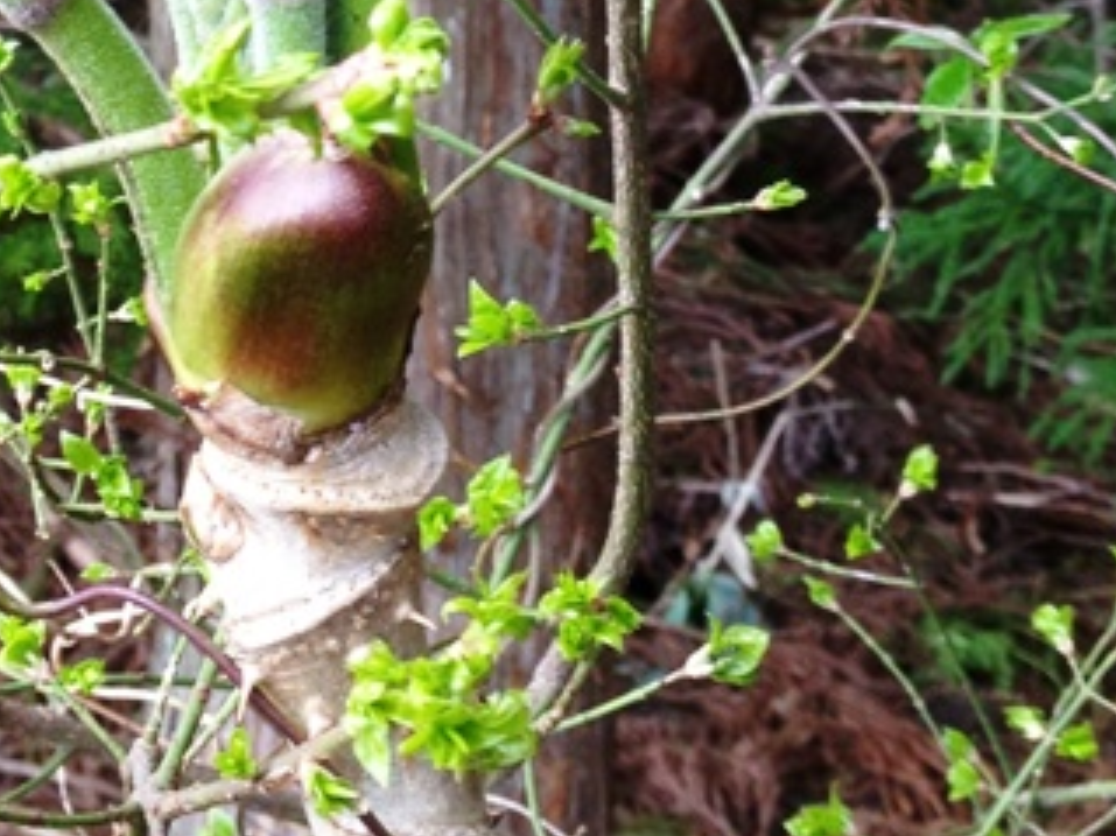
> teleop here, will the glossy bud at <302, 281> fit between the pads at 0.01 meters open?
No
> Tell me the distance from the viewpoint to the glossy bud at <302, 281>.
14.9 inches
